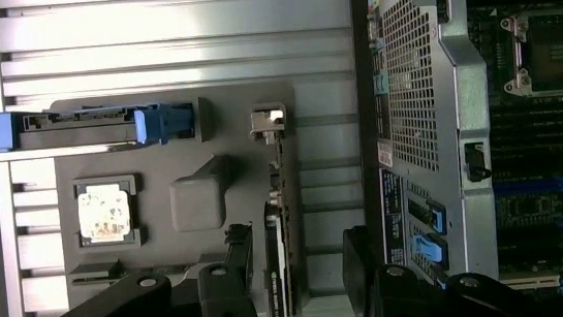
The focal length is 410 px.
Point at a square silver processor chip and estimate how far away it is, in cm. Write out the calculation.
Location: (103, 207)
Endpoints: (102, 185), (106, 242)
Size in pixels = √((106 − 102)² + (242 − 185)²) = 57 px
True size ≈ 4.9 cm
Depth = focal length × true size / size in pixels = 410 × 4.9 / 57 = 35.2 cm
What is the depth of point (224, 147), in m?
0.37
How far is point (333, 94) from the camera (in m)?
0.37
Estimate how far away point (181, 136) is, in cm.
32.3
